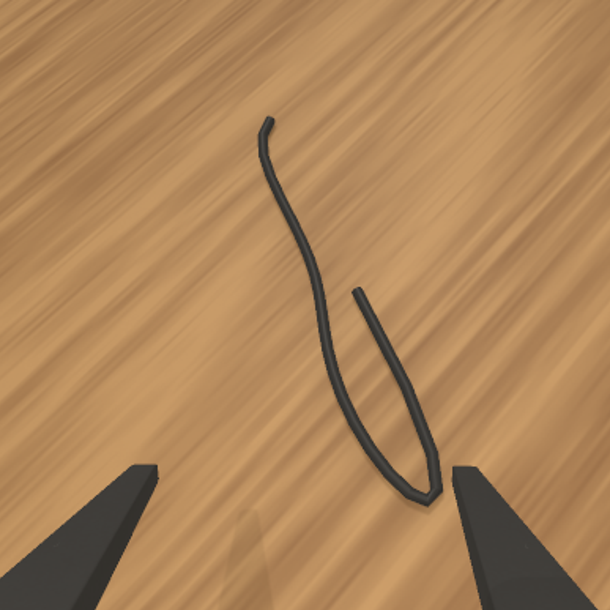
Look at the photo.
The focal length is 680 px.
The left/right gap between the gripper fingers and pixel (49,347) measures 94 mm left.
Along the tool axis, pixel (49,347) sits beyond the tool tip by 93 mm.
